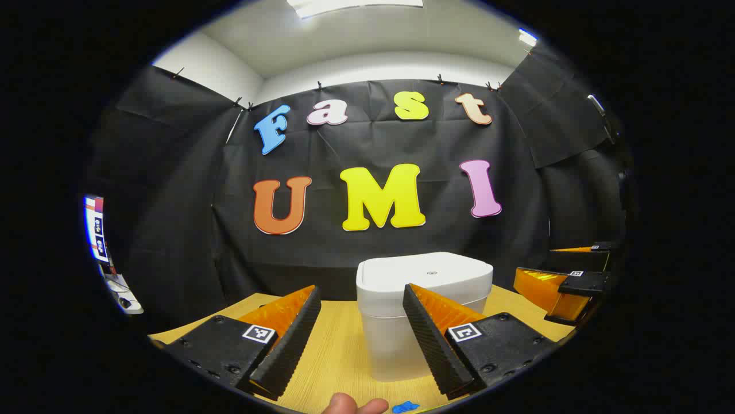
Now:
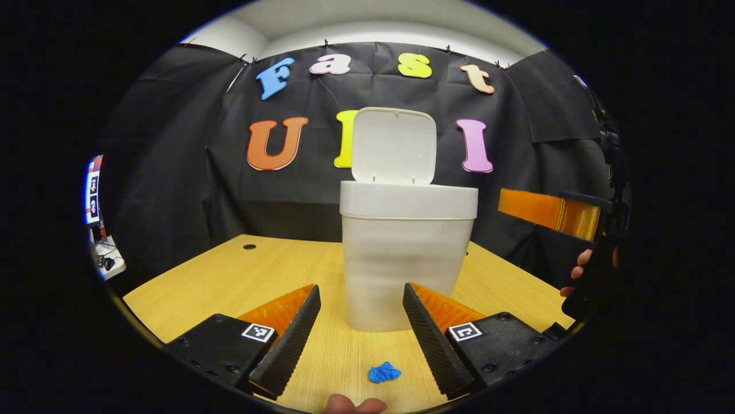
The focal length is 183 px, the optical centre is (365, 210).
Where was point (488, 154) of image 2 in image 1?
[495, 195]
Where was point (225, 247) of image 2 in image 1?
[241, 305]
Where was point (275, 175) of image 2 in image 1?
[285, 239]
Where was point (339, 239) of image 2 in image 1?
[354, 298]
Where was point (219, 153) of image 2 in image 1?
[225, 212]
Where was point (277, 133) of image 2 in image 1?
[282, 195]
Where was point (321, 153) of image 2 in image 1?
[328, 216]
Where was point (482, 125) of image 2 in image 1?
[486, 164]
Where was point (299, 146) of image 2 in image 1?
[306, 209]
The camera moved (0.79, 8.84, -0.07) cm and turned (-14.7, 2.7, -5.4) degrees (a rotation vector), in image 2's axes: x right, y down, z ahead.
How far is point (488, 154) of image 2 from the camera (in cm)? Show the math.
Same point in image 1: (495, 195)
Lens distortion: too large to triangulate
Estimated depth ≈ 66.7 cm
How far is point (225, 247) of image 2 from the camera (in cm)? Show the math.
Same point in image 1: (241, 305)
Lens distortion: too large to triangulate
Estimated depth ≈ 51.7 cm
